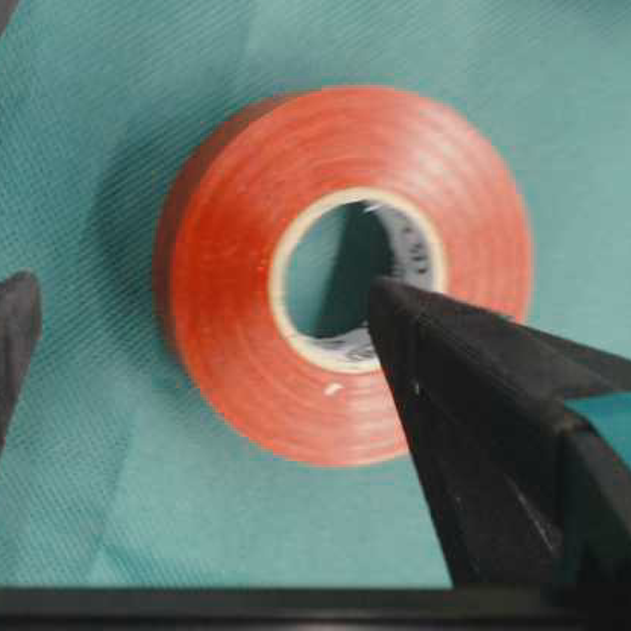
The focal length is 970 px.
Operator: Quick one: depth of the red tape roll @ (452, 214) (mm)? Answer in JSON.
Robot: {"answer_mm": 189}
